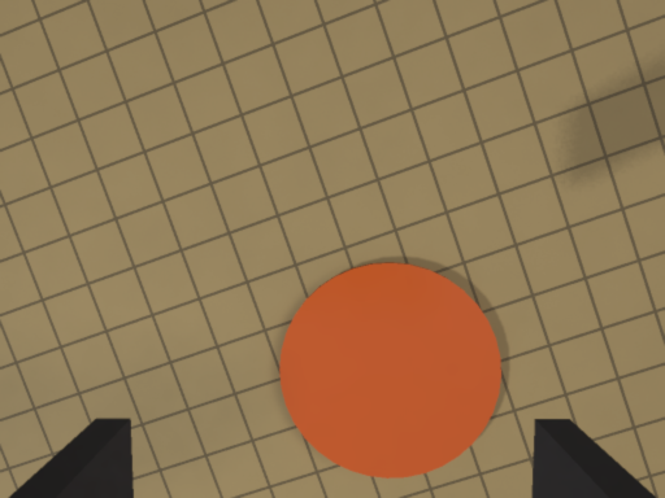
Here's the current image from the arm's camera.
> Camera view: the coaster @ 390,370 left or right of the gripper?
right
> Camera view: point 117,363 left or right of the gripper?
left
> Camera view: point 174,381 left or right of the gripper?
left
